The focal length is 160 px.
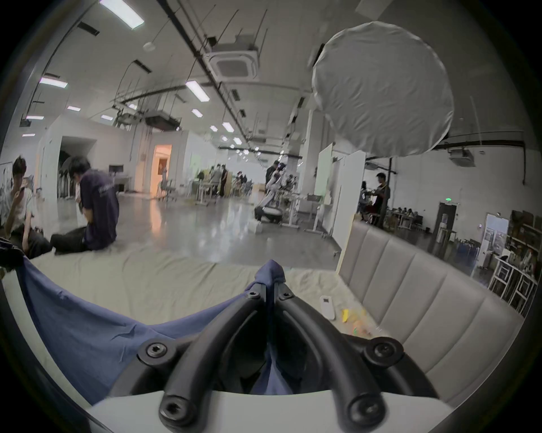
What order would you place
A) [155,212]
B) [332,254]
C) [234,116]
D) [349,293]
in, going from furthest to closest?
[234,116] > [155,212] > [332,254] > [349,293]

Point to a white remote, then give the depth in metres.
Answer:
(326, 306), 0.612 metres

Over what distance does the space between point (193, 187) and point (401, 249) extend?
680.1 cm

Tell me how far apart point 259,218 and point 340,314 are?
3.40m

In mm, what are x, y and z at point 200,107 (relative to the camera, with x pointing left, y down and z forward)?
(3117, -4806, 5551)

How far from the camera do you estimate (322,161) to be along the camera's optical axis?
3.94 m

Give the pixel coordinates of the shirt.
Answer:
(87,331)

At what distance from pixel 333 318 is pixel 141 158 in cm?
816.5

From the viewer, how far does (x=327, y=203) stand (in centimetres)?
347.5

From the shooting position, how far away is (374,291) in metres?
0.55

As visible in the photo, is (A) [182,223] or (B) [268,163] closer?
(A) [182,223]

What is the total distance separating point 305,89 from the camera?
4439mm

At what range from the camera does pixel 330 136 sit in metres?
5.27

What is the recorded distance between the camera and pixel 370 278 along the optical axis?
594 millimetres

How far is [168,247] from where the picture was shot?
1905 mm

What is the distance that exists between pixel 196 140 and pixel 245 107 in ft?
8.76

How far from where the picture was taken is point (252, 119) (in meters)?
6.78

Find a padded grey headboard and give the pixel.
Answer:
(424, 311)

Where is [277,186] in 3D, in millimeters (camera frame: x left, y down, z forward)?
(-158, -729, 3802)

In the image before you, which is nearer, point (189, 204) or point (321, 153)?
point (321, 153)
